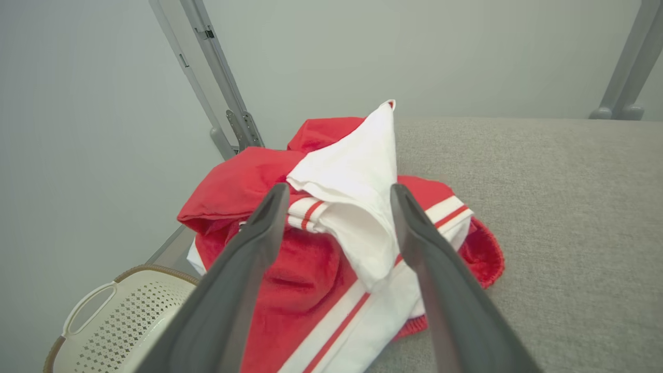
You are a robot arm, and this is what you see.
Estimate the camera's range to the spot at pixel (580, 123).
30.2 cm
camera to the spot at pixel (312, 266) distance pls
15.0 cm
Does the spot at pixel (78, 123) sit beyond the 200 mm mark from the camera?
Yes
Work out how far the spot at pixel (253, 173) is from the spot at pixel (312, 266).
7.4 cm
